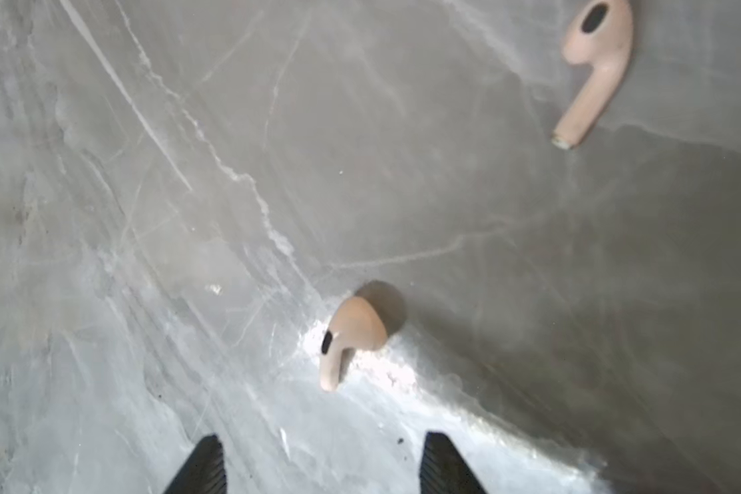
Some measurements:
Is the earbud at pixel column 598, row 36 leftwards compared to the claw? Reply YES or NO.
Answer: NO
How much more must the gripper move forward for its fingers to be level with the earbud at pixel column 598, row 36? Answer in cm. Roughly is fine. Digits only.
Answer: 4
